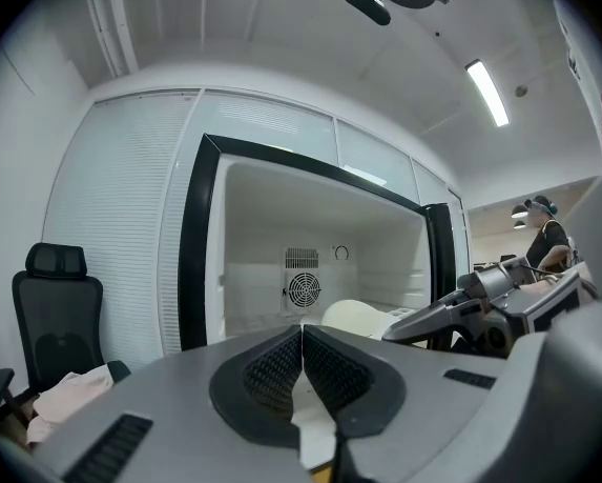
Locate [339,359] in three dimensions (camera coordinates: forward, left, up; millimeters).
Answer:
(67, -20, -60)

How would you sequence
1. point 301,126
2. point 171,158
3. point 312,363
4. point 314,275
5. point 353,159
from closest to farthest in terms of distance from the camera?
1. point 312,363
2. point 314,275
3. point 171,158
4. point 301,126
5. point 353,159

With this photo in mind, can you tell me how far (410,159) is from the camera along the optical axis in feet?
5.199

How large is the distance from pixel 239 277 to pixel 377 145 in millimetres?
1717

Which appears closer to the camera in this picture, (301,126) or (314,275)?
(314,275)

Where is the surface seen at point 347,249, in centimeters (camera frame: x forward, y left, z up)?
(43.0, -12.9, -2.3)

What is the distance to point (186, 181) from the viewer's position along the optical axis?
709 millimetres

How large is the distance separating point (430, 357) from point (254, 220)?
27.8 cm

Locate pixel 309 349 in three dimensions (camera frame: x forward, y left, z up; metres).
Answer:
(0.092, -0.006, -0.072)

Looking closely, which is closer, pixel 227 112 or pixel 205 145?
pixel 205 145

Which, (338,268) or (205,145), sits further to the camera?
(338,268)

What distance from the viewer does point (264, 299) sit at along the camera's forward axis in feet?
1.032

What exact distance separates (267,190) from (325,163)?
0.073m

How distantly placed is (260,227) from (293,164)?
0.189 m

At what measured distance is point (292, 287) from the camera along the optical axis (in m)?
0.341

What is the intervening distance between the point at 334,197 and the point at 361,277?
29.0 cm

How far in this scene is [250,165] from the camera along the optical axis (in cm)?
13.5

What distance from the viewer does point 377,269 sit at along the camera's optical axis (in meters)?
0.368

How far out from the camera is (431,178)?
5.797 feet

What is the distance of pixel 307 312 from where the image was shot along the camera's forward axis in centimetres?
34.1

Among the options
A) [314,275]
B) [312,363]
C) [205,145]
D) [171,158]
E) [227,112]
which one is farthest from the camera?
[227,112]

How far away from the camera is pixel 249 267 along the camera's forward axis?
31.3 centimetres

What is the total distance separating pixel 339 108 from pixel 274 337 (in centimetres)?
182.1
